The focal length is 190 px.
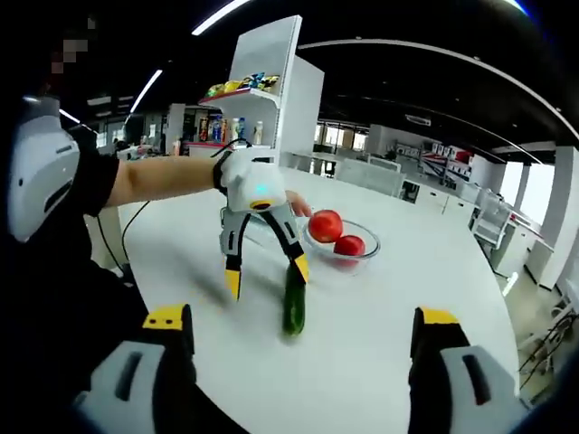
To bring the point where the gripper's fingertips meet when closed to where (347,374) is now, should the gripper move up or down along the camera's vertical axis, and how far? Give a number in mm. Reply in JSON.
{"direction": "down", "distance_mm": 147}

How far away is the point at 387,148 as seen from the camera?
17.857ft

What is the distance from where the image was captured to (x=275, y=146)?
130.9 centimetres

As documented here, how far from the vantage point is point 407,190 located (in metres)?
2.291

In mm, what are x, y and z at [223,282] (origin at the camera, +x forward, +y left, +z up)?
(310, 138, -116)

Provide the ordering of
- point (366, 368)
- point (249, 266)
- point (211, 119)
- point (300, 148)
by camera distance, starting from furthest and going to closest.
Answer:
point (300, 148)
point (211, 119)
point (249, 266)
point (366, 368)

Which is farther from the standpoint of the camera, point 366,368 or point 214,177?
point 214,177

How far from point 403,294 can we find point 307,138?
3.456 metres

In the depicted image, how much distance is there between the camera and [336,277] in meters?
0.367

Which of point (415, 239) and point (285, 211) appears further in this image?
point (415, 239)

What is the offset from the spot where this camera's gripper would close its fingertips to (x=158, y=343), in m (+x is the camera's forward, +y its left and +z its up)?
(-0.079, 0.069, 0.004)

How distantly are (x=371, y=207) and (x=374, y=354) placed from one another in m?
0.683

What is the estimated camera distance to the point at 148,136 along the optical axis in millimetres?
4551

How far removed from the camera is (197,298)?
262mm

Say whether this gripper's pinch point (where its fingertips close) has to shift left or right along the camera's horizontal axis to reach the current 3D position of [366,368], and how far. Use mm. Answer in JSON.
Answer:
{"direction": "right", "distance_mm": 79}

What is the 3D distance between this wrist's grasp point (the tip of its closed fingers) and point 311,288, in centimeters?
21.6

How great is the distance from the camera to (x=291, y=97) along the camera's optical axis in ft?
8.605

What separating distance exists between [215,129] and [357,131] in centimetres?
529.3

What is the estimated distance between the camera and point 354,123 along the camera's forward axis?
527.9 cm

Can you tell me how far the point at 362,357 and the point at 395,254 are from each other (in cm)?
33.4

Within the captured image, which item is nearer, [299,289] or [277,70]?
[299,289]

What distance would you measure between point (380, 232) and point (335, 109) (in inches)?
236.39

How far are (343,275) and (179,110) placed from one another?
283.74 inches

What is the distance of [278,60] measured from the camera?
1072 mm

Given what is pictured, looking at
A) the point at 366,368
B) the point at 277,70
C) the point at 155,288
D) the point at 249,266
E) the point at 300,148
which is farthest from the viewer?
the point at 300,148

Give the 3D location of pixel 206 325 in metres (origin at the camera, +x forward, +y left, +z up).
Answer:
(0.220, 0.135, -0.156)

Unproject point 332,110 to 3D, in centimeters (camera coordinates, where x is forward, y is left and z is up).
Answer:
(537.9, -105.7, 346.5)
